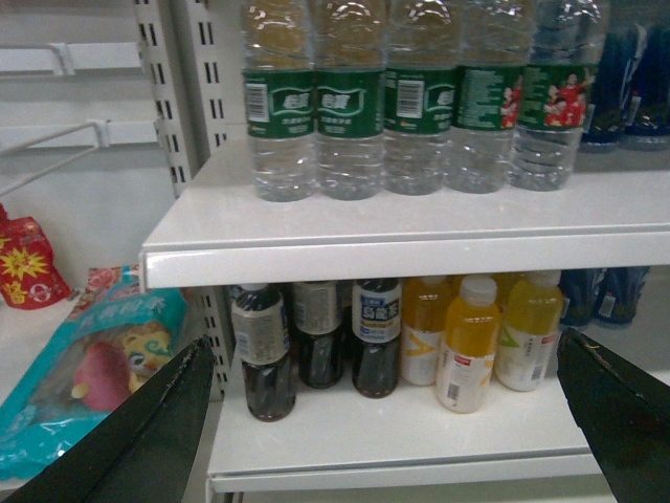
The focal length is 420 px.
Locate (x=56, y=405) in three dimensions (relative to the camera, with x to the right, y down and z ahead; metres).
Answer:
(-0.315, 0.158, 0.461)

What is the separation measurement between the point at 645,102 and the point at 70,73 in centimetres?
74.9

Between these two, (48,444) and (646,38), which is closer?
(48,444)

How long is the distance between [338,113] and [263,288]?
211 millimetres

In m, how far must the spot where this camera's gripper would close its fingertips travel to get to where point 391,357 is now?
0.464

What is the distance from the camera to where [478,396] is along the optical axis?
0.538m

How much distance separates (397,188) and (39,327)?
595mm

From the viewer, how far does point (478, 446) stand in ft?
1.684

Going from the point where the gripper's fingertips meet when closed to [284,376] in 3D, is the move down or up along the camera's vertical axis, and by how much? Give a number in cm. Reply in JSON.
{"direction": "down", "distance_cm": 12.1}

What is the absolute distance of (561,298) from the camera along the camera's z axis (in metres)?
0.529

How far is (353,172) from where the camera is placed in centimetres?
40.1

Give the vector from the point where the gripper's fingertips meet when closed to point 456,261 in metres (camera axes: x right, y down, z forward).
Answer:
(0.086, -0.023, 0.249)

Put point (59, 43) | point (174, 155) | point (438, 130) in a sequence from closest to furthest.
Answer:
1. point (438, 130)
2. point (59, 43)
3. point (174, 155)

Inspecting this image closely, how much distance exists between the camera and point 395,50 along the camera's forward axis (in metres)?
0.366

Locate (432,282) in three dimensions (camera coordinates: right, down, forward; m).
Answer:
(0.112, 0.026, 0.528)

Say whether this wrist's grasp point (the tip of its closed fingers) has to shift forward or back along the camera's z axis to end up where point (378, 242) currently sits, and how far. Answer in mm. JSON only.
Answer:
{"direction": "forward", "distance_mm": 245}

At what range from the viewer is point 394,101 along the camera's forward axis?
1.260ft

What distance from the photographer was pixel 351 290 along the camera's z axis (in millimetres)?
563

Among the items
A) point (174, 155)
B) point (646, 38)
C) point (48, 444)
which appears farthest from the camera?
point (174, 155)

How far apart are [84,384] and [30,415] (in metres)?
0.057

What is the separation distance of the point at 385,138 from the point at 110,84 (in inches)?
17.10

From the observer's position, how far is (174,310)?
0.616m

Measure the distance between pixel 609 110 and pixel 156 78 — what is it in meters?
0.614

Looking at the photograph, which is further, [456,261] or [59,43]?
[59,43]

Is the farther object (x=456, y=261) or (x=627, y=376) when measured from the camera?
(x=456, y=261)

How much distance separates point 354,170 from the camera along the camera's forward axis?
40.0 centimetres

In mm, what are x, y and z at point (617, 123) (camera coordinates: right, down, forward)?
(351, -178, 534)
